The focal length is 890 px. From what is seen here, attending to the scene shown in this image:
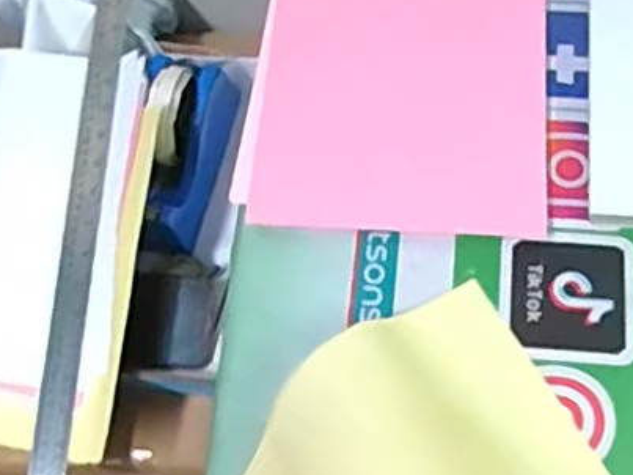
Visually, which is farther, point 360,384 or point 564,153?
point 564,153

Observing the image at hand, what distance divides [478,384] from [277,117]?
25.5 cm

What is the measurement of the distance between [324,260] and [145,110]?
212mm

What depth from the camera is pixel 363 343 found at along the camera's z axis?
577mm

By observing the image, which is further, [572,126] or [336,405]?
[572,126]

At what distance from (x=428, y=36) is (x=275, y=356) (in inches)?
11.07

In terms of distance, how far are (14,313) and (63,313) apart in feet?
0.592

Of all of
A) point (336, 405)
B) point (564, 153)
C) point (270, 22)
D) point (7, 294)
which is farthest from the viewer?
point (7, 294)

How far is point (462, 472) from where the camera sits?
22.33 inches

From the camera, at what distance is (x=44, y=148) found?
2.791 feet

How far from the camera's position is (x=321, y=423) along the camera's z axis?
1.858ft

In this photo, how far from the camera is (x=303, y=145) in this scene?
67.6 centimetres

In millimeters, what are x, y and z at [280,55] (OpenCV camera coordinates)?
(-26, -141, 705)

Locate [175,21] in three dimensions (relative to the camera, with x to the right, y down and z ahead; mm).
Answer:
(-136, -212, 907)

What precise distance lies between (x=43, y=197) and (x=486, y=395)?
0.492 meters

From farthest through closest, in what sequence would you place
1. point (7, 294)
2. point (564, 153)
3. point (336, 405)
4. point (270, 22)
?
point (7, 294)
point (270, 22)
point (564, 153)
point (336, 405)

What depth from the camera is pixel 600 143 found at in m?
0.631

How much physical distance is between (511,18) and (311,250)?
246mm

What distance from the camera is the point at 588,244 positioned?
0.618 meters

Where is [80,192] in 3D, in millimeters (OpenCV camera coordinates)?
(-190, -36, 761)

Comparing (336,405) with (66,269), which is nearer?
(336,405)

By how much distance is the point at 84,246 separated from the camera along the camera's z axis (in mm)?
753

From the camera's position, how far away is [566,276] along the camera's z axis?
60.9 cm
